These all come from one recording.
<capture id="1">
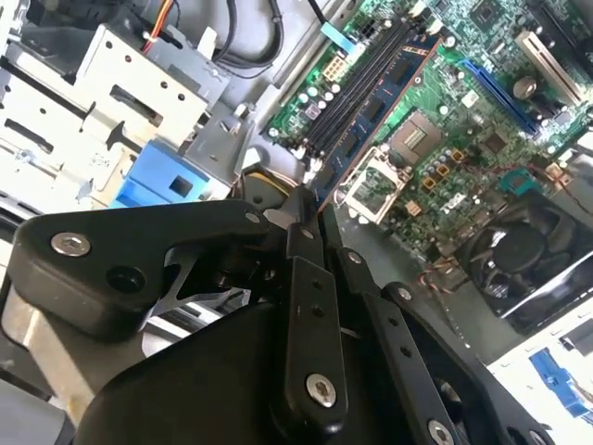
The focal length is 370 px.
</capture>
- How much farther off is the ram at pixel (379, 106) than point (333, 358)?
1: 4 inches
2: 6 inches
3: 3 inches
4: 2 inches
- 3
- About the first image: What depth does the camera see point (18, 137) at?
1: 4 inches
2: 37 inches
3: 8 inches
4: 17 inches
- 3
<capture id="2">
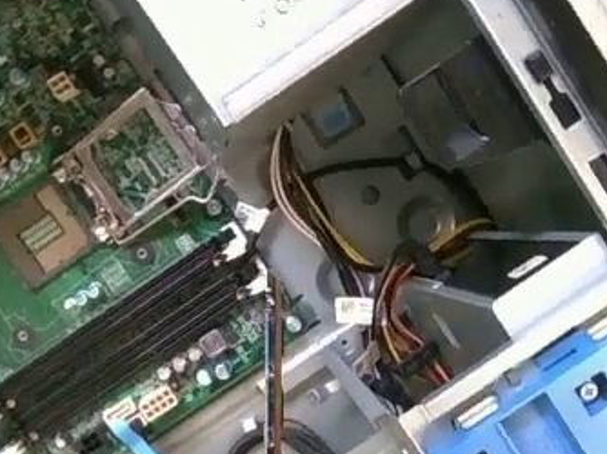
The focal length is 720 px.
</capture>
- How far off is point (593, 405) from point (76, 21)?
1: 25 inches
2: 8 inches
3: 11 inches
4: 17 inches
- 3
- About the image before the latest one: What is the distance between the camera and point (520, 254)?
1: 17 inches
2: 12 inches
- 2
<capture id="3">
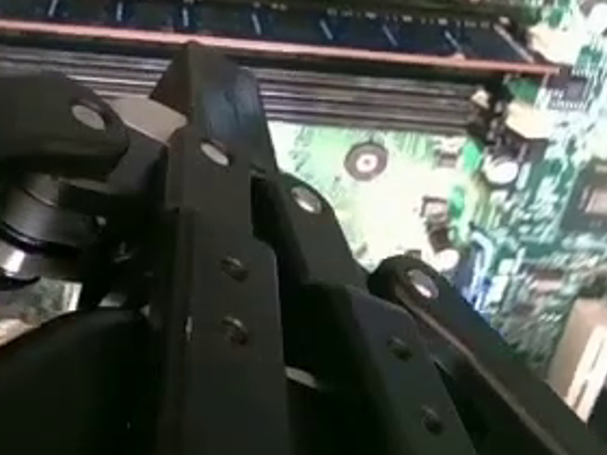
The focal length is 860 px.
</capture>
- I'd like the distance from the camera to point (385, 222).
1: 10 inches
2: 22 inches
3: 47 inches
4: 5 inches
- 1
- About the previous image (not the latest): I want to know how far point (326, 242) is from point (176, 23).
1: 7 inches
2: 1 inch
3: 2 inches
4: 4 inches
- 1
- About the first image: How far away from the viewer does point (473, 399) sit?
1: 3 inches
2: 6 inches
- 1
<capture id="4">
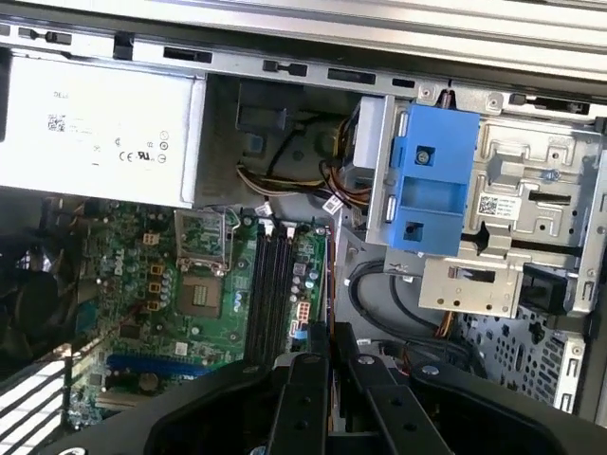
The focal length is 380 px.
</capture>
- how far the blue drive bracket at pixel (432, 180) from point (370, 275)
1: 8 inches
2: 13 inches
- 1
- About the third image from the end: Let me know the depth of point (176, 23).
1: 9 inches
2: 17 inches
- 1
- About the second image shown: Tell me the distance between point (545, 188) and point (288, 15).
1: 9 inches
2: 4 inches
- 2
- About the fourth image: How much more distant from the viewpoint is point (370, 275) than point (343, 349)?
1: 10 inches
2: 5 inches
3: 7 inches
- 1
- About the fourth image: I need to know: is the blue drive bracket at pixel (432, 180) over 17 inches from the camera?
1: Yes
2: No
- 2
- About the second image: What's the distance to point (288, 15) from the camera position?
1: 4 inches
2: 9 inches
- 2
